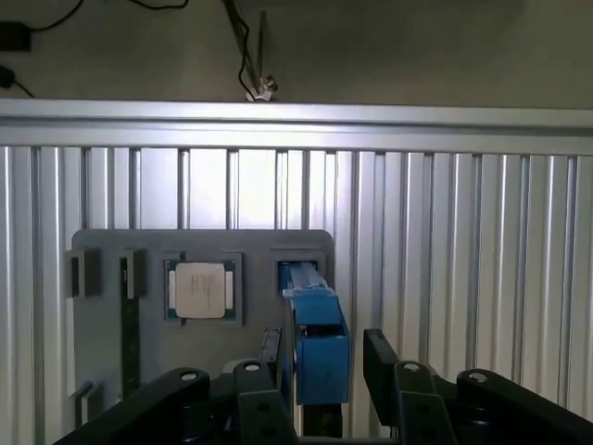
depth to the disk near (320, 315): 135 millimeters
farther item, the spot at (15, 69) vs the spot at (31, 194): the spot at (15, 69)
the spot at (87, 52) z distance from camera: 1101 millimeters
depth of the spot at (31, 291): 292 millimeters
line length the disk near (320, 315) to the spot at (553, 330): 271 millimeters
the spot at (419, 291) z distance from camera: 299 millimeters
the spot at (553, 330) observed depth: 302 millimeters
